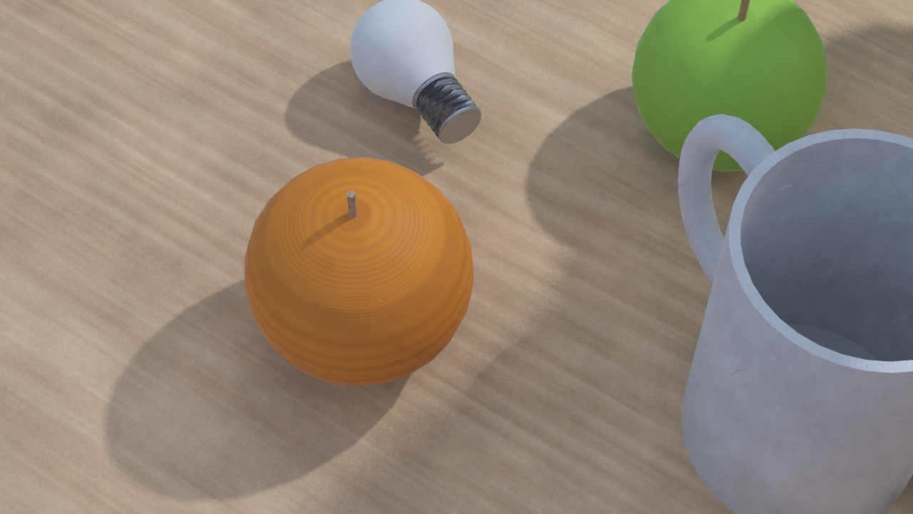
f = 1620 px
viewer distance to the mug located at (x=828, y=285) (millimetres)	485
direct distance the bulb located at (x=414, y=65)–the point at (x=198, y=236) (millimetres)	90
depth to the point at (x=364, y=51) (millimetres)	534
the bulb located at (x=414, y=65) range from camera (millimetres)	530
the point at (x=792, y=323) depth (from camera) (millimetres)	506
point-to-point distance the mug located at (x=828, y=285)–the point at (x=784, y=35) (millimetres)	79
